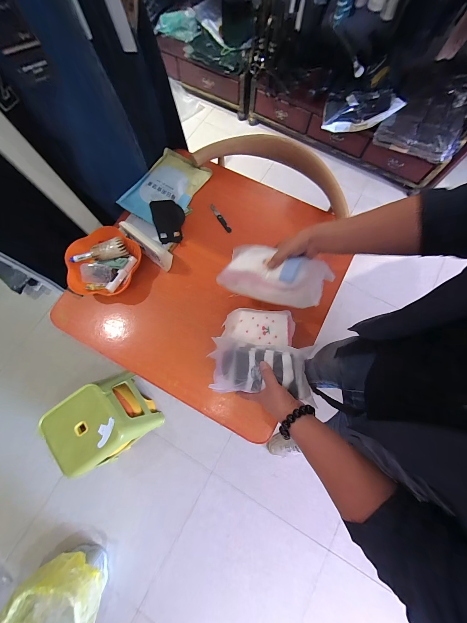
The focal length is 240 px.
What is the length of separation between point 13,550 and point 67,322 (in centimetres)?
114.0

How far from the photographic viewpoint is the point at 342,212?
0.739 m

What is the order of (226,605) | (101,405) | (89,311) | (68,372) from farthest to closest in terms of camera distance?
(68,372) > (226,605) > (101,405) > (89,311)

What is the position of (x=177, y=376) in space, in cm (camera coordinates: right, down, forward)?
(-13.8, 16.1, 58.1)

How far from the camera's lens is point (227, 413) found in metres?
0.562

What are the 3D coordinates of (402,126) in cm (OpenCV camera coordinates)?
(83.0, -90.4, 115.2)

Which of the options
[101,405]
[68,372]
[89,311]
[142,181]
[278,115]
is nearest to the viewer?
[89,311]

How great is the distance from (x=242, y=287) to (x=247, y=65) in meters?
1.512

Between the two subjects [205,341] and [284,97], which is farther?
[284,97]

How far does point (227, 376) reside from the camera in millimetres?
452

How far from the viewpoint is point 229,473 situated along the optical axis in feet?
3.576

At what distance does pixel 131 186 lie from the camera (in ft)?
2.290

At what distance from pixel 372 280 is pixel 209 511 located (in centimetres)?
135.1

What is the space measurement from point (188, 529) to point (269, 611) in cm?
50.3

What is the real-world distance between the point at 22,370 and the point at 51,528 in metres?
0.741

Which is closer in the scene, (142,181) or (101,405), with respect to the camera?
(142,181)

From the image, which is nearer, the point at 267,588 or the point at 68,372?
the point at 267,588

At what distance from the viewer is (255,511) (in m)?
1.025

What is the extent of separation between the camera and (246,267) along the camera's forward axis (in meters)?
0.508

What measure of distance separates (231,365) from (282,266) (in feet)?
0.748

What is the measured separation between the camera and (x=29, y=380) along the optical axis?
1.246m

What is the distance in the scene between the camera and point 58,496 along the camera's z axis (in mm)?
1075

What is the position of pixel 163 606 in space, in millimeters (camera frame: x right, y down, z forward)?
(-279, 1170, 934)
